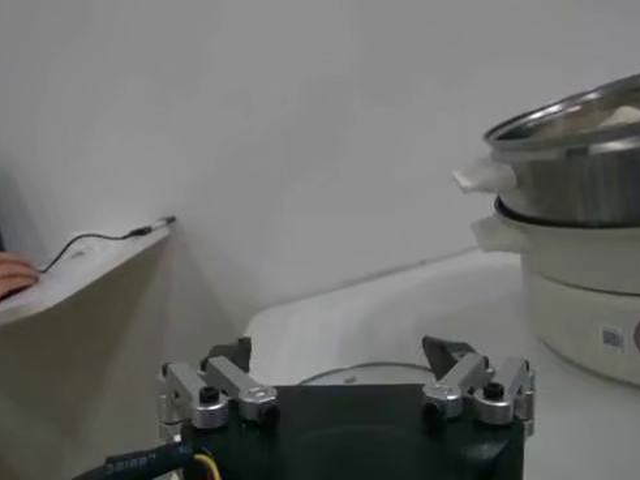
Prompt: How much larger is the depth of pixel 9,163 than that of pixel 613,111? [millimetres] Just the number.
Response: 311

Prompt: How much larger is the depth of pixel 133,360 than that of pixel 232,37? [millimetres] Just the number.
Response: 172

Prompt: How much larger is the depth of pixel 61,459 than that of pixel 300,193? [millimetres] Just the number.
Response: 195

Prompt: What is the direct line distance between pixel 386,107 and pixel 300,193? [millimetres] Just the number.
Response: 201

